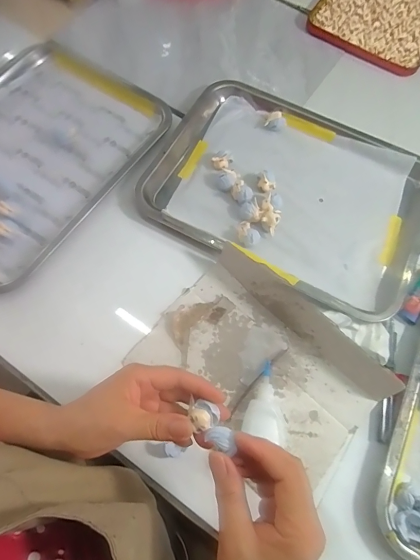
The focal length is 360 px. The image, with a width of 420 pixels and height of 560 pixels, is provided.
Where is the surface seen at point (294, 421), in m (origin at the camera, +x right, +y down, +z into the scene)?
(0.090, 0.151, 0.386)

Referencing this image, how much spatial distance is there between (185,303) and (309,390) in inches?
6.66

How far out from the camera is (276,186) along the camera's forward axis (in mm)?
495

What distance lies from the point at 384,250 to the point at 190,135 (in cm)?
30.3

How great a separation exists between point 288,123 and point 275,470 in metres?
0.46

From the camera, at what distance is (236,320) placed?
1.379 ft

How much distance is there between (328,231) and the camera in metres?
0.48

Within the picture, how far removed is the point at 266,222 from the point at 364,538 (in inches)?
13.55

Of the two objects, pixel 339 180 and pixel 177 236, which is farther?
pixel 339 180

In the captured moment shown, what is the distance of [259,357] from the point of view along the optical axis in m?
0.40

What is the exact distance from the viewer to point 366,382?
390 millimetres

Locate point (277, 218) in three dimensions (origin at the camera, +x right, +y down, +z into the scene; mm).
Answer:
(82, -75, 451)

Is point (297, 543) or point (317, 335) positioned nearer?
point (297, 543)

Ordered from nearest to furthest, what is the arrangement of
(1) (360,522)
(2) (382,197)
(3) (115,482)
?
(3) (115,482) → (1) (360,522) → (2) (382,197)

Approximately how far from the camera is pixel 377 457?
1.237ft

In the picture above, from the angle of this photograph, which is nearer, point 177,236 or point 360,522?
point 360,522

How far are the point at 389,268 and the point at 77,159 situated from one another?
0.43 metres

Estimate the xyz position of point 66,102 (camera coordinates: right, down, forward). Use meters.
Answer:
(-0.213, -0.262, 0.532)

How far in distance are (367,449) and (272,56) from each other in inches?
23.23

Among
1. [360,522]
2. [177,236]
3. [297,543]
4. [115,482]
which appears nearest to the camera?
[297,543]

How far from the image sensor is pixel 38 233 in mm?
452

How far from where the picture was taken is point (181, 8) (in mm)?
627

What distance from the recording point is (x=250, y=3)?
651 millimetres
